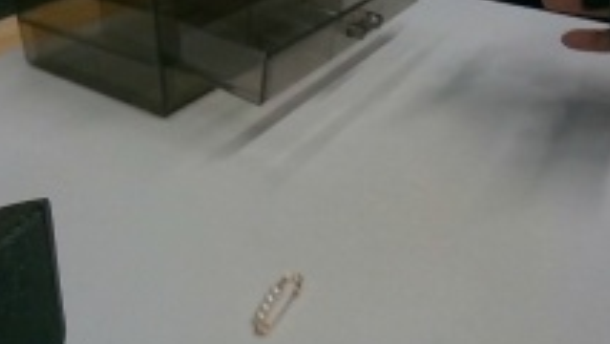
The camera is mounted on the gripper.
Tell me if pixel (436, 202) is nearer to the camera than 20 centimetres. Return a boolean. false
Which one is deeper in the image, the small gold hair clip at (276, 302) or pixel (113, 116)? pixel (113, 116)
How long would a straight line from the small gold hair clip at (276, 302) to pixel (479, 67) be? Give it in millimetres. about 303 millimetres
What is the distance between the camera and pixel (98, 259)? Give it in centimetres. about 29.2 centimetres
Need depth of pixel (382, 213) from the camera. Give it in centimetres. about 33.3 centimetres
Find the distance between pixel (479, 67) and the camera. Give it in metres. about 0.497 metres
